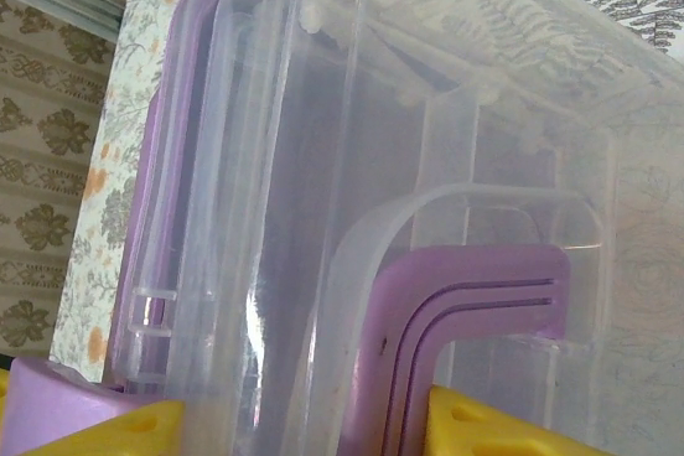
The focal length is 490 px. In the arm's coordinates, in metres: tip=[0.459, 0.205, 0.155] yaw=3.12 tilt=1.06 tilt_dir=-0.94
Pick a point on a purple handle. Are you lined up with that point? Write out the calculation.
Purple handle: pixel (436, 312)
Going straight down, the gripper lands at: (297, 421)
Error right in the picture ≈ 0.029 m
Error up in the picture ≈ 0.019 m
Picture right, in the arm's axes = (cos(yaw), sin(yaw)) = (cos(3.12), sin(3.12)) = (-1.000, 0.022)
Picture up, in the arm's axes = (-sin(yaw), cos(yaw)) = (-0.022, -1.000)
Move = error right * picture right + error up * picture up = 0.029 * (-1.000, 0.022) + 0.019 * (-0.022, -1.000) = (-0.029, -0.018) m
New position = tip + move = (0.459, 0.205) + (-0.029, -0.018) = (0.430, 0.187) m
Length of the move = sqrt((-0.029)^2 + (-0.018)^2) = 0.034 m
Lined up (within 0.02 m)? 0.034 >= 0.02, so no
